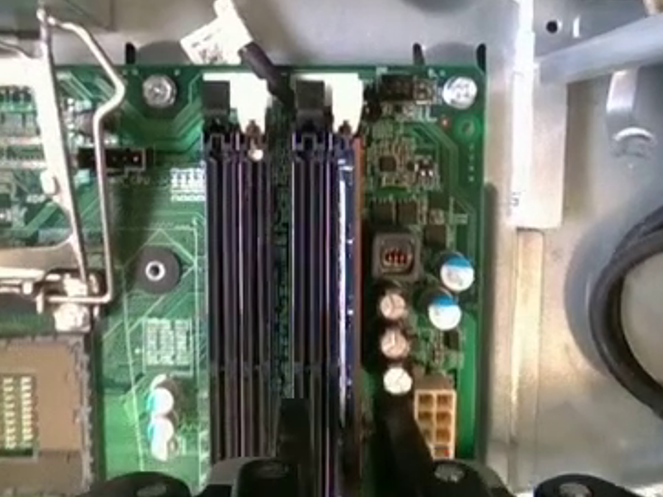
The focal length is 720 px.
Can you tell me which is farther away, the ram at [340, 335] or the surface at [556, 273]? Tell me briefly.

The surface at [556, 273], I'd say.

So how far away from us is the surface at [132, 218] in this picture? Tell me briefly.

Roughly 17.3 cm.

So is the surface at [21, 253] further from the camera than 30 cm, would you say?

no

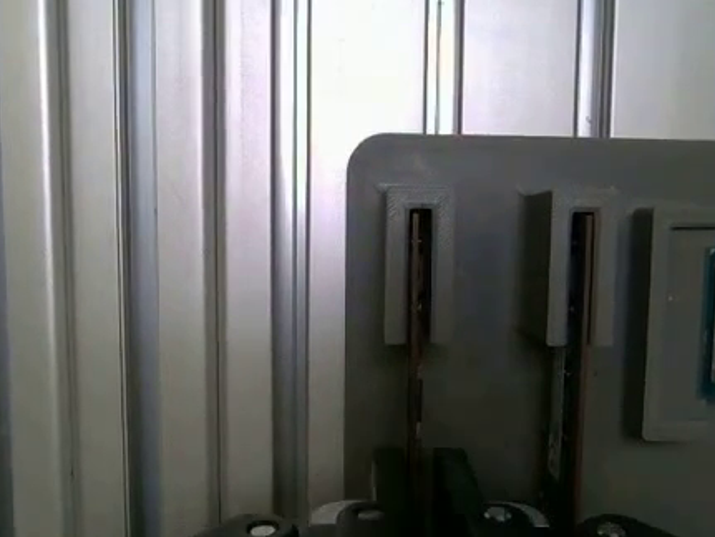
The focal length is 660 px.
So how far away from us is the ram at [417, 312] in this picture? Tell me briefly.

Roughly 15.3 cm.

So is the grey holder plate at [490, 204] further from the camera than 30 cm, would you say?

no

